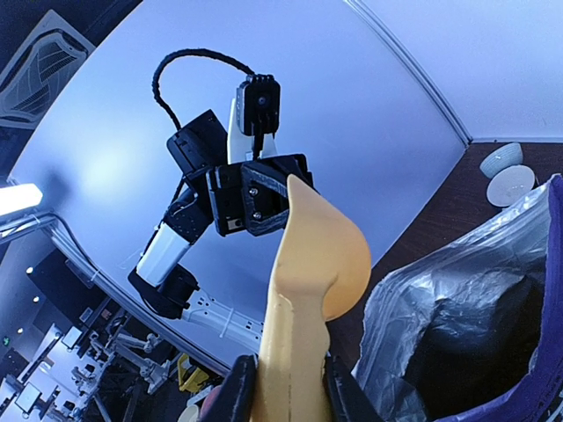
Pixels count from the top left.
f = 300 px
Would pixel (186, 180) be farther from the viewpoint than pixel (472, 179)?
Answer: Nope
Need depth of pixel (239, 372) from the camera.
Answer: 78 mm
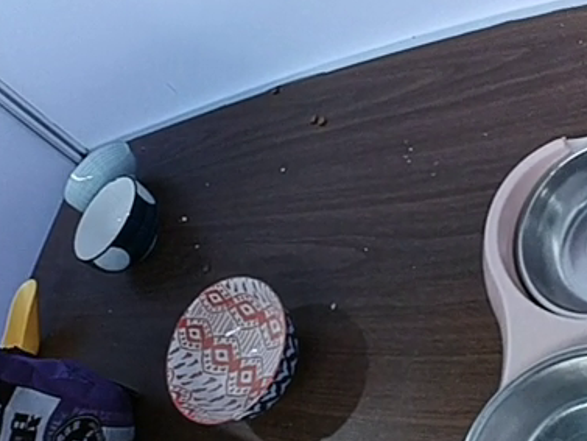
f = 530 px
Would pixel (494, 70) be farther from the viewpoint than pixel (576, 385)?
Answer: Yep
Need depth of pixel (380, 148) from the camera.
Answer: 478 mm
